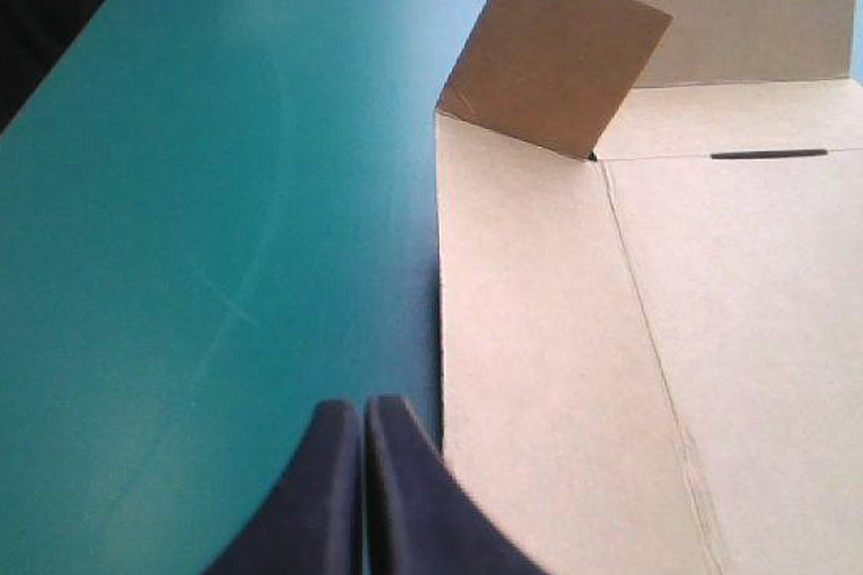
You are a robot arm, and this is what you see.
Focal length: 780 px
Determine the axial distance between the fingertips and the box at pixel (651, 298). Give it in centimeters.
18.5 cm.
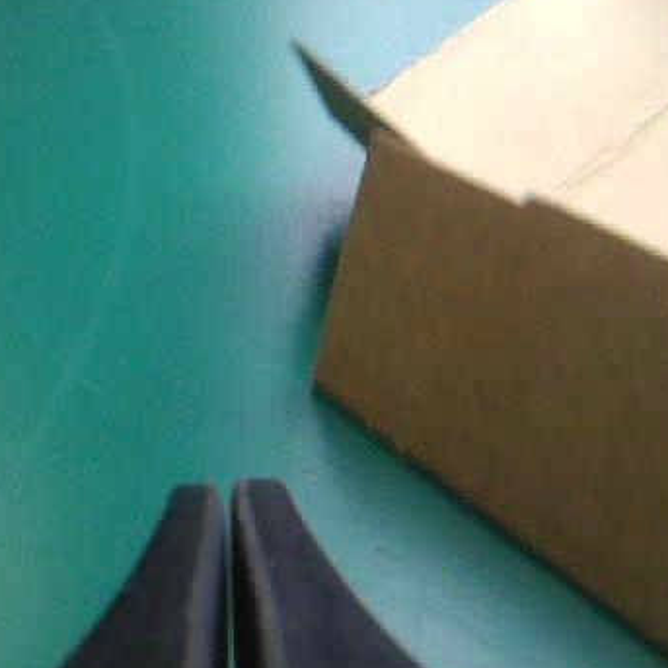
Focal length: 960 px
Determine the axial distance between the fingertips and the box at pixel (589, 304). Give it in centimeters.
11.5 cm.
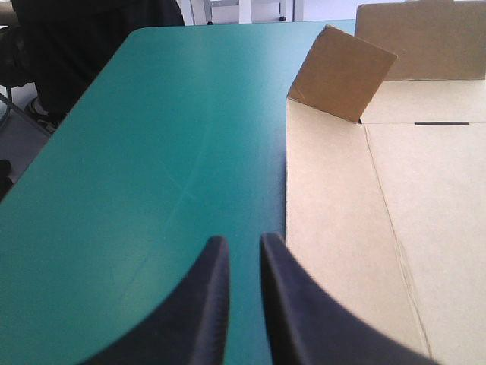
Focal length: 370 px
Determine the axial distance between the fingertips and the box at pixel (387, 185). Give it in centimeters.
18.5 cm.
